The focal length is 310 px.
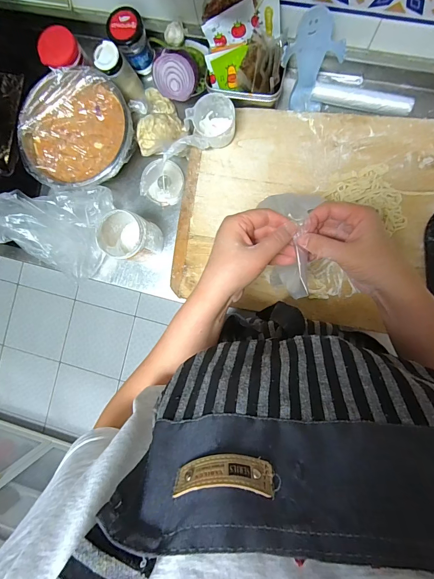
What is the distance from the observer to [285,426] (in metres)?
0.208

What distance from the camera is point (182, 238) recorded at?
1.946 ft

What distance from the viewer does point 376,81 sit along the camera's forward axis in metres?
0.574

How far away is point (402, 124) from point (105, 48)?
0.528 meters

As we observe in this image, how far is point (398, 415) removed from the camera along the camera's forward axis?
20.7 centimetres

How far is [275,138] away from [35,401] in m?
1.605

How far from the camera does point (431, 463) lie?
0.176 meters

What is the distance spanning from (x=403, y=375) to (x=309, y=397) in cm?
7.4

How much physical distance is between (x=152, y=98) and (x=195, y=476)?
65.2 cm

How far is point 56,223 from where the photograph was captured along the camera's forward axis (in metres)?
0.544

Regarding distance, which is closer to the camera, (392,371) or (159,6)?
(392,371)

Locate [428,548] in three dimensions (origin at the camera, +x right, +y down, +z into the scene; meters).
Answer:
(0.097, 0.118, 0.144)

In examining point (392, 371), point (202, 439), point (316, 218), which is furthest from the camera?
point (316, 218)

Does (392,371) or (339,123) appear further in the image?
(339,123)

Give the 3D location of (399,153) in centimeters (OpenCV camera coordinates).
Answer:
(31.5, -23.5, 54.0)

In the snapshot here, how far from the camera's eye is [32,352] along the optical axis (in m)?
1.549

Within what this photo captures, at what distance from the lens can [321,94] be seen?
555mm

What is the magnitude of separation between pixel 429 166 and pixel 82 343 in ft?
4.868

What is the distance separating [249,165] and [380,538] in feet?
1.795

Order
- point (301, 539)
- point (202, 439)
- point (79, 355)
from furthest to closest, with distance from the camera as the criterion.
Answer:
point (79, 355)
point (202, 439)
point (301, 539)

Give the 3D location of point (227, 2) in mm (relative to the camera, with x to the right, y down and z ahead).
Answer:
(17, -452, 491)

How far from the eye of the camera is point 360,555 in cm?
14.4

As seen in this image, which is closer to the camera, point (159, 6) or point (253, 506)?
point (253, 506)
